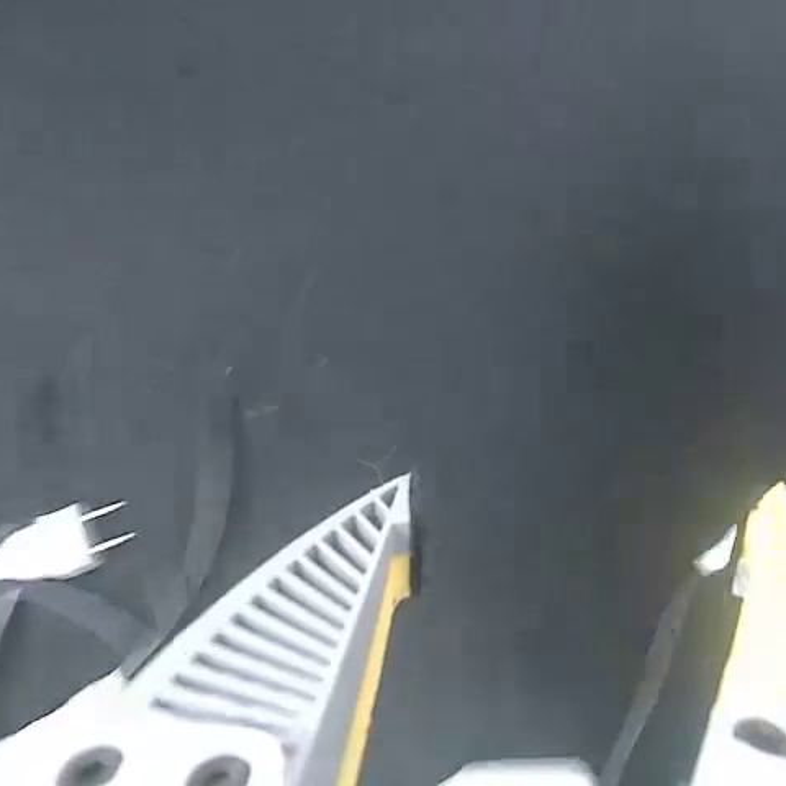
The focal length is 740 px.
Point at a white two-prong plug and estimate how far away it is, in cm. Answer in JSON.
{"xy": [56, 541], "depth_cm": 28.2}
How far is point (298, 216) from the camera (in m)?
0.32
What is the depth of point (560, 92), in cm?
33.4
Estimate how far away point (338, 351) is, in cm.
30.8
